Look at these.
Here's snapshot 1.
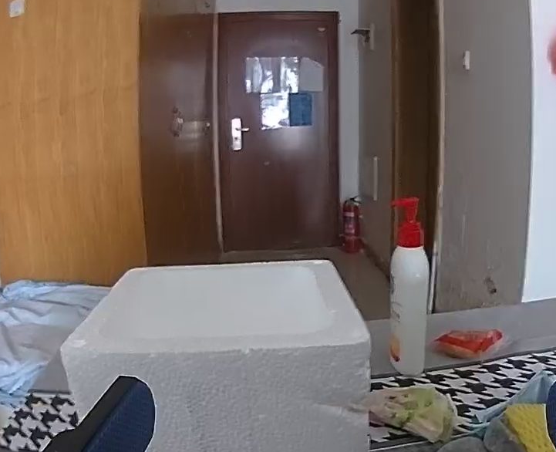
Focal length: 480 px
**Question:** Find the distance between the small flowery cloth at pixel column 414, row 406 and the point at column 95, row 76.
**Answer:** 1.38 metres

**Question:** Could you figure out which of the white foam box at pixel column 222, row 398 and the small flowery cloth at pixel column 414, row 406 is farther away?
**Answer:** the small flowery cloth

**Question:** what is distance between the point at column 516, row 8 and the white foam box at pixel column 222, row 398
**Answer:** 1.66 metres

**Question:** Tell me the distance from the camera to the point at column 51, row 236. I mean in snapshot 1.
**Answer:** 1.48 metres

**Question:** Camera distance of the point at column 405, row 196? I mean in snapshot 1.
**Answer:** 2.94 metres

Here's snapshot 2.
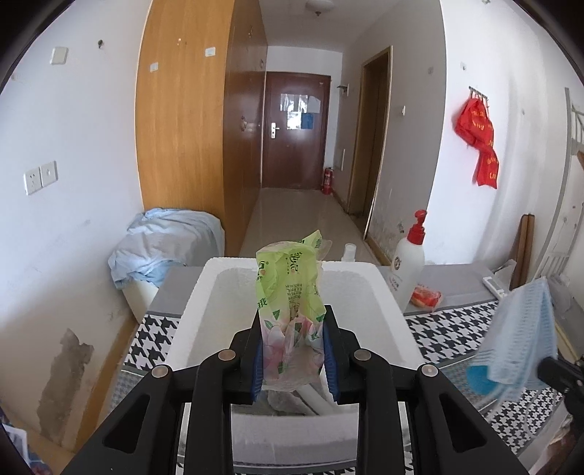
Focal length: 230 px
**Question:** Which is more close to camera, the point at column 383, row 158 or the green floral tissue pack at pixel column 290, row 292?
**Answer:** the green floral tissue pack at pixel column 290, row 292

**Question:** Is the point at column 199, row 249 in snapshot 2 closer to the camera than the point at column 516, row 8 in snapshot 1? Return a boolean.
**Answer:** true

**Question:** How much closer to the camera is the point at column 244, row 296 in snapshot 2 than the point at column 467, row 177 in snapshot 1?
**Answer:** 1.68 metres

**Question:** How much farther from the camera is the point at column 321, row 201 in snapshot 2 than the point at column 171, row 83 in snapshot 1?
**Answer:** 1.32 metres

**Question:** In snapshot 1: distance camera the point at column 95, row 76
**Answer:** 1.39 metres

